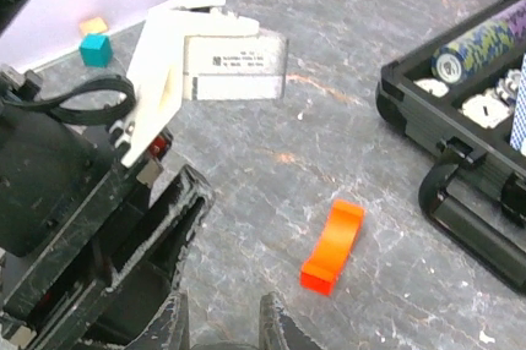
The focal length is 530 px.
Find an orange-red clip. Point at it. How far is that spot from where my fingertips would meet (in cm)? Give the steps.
Where the fingertips would meet: pixel (227, 302), depth ≈ 15.0 cm
Orange-red clip: pixel (320, 272), depth ≈ 40.9 cm
Forward = object depth − fingertip depth = 40.9 − 15.0 = 25.9 cm
Right of the fingertips ≈ 6.9 cm
Down from the fingertips ≈ 0.6 cm
Distance = √(forward² + right² + down²) = √(25.9² + 6.9² + 0.6²) = 26.8 cm
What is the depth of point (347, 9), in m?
0.62
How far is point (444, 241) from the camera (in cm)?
44.0
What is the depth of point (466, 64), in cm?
46.3
